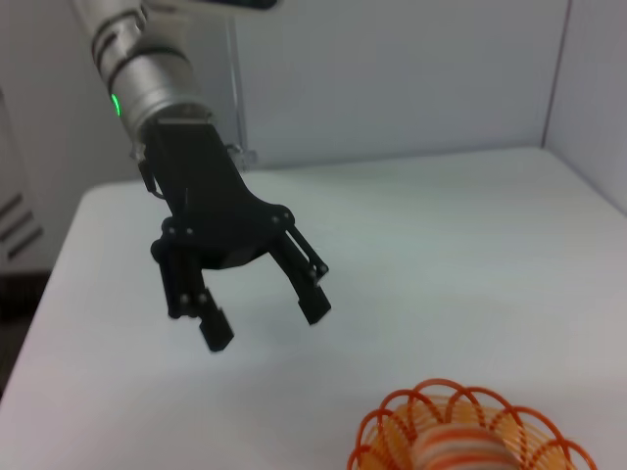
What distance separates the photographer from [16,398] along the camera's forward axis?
43.0 cm

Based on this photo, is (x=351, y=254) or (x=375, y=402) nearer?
(x=375, y=402)

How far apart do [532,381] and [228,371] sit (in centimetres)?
22.0

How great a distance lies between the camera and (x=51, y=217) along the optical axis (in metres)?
1.07

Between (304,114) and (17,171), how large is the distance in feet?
1.87

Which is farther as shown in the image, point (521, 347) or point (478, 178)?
point (478, 178)

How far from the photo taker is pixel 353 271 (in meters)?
0.55

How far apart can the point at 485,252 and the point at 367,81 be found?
0.25 m

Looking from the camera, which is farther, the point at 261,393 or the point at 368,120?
the point at 368,120

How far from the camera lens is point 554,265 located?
1.781ft

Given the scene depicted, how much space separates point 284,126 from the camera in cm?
71.4

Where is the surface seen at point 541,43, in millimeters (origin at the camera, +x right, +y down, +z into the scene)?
(255, -223, 690)

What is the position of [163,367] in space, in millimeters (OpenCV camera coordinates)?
(-118, 99, 450)

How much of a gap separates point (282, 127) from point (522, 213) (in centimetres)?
29.3

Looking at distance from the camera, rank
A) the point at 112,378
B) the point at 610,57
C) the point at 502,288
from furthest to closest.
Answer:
1. the point at 610,57
2. the point at 502,288
3. the point at 112,378

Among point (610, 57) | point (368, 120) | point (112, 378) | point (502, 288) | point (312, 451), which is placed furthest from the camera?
point (368, 120)

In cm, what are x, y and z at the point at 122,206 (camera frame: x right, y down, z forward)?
(-22.1, -3.5, 67.0)

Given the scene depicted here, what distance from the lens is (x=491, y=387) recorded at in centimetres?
42.1

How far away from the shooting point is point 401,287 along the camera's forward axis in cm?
52.4

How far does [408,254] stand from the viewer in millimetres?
567

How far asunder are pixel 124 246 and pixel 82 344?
0.14 meters

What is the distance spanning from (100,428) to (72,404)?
0.04 m

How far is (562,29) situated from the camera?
0.68 meters
